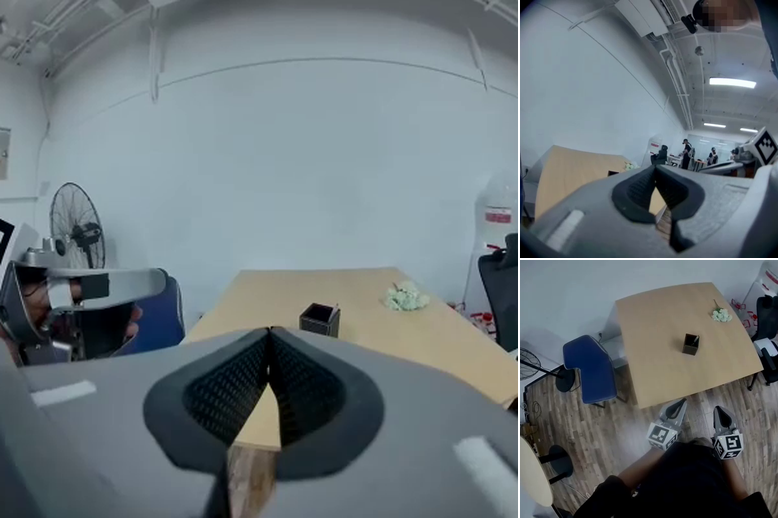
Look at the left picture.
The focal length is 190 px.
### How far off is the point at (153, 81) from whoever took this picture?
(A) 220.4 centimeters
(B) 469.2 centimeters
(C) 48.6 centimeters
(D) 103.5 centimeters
(D)

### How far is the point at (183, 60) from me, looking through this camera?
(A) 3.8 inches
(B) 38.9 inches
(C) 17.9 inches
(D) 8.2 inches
(B)

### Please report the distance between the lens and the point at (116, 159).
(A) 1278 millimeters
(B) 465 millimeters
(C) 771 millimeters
(A)

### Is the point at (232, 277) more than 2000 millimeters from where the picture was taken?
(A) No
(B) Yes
(A)

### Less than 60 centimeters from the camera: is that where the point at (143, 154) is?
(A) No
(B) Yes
(A)

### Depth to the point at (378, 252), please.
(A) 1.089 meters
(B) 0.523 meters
(A)

